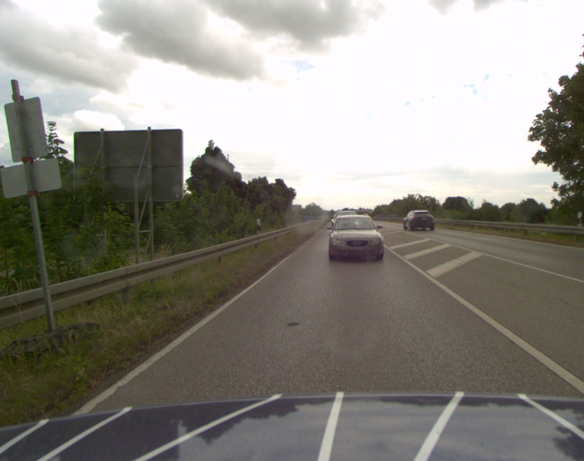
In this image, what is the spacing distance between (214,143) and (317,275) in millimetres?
21501

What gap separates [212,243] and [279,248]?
135 inches

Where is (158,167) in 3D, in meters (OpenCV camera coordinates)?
(-2.74, -1.30, 7.73)

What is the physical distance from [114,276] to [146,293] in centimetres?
74

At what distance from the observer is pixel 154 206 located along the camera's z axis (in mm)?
7821

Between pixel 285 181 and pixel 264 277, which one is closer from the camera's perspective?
pixel 264 277

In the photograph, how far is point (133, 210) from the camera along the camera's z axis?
733 cm

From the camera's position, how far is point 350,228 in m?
13.9

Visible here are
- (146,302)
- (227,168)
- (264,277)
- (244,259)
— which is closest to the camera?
(146,302)

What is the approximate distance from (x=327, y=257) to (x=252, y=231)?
855 cm

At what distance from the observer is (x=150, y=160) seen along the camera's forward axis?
7761mm

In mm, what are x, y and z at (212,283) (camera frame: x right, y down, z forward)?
(-1691, 1134, 7942)

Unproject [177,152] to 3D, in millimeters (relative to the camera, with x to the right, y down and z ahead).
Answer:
(-2355, -1635, 7678)

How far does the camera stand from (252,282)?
28.3 ft

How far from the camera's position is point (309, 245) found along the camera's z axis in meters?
17.8

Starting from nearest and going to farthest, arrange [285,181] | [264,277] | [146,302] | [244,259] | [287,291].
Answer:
[146,302] → [287,291] → [264,277] → [244,259] → [285,181]

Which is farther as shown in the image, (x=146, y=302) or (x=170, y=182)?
(x=170, y=182)

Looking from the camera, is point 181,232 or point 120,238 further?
point 181,232

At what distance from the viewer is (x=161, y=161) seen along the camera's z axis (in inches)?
304

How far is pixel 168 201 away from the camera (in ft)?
25.5

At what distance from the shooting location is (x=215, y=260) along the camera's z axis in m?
9.17

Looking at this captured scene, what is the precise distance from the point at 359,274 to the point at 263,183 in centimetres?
4313

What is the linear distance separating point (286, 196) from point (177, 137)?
5043 cm
